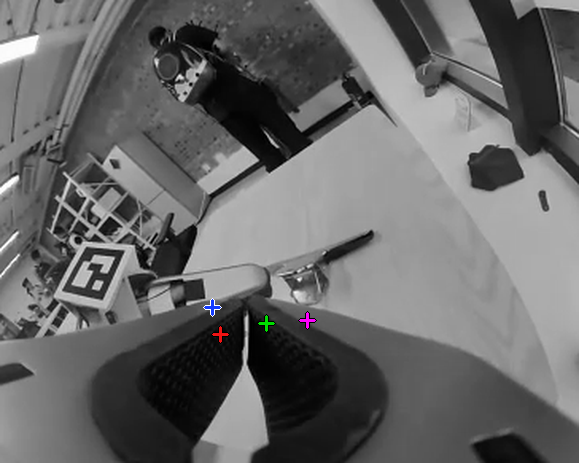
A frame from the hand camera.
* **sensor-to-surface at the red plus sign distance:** 7 cm
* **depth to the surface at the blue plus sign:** 8 cm
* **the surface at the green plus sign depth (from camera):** 8 cm
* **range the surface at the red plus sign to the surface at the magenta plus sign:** 3 cm
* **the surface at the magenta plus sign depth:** 7 cm
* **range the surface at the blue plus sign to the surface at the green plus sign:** 2 cm
